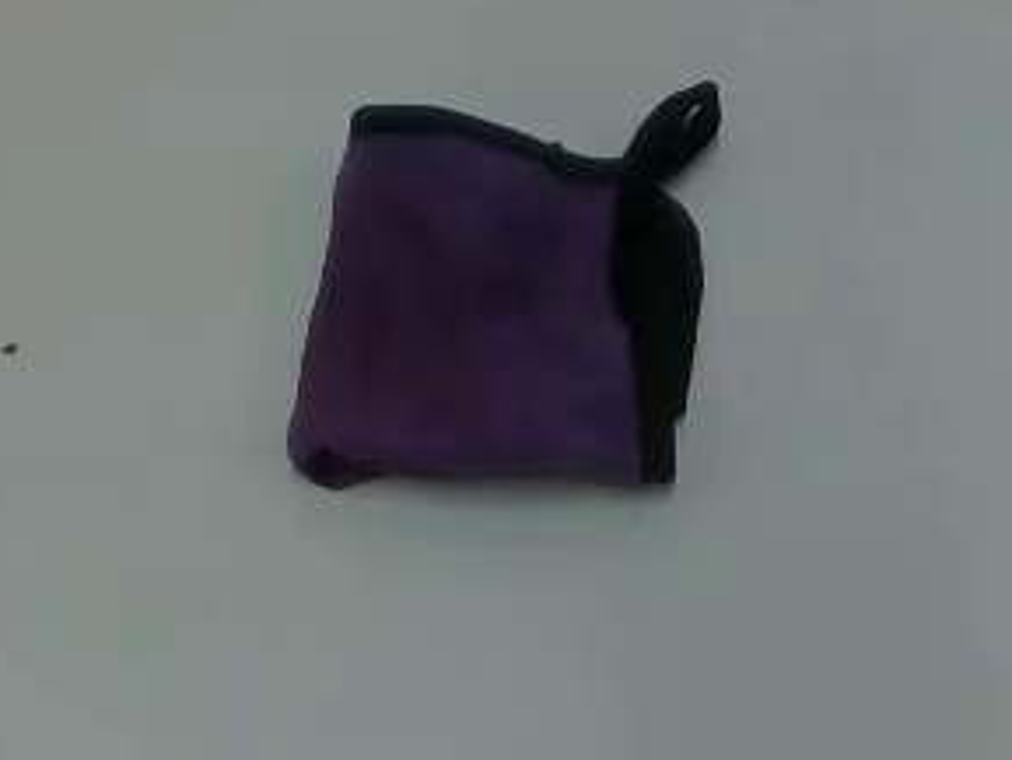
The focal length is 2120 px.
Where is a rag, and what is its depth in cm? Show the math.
Pixel: (484, 313)
Opposite edges: (320, 285), (702, 285)
Span in the image = 702 - 320 = 382 px
Physical span ≈ 10.5 cm
Distance = focal length × physical span / span in the image = 2120 × 10.5 / 382 = 58.3 cm
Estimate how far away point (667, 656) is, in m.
0.536
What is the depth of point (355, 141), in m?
0.593
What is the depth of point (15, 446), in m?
0.574
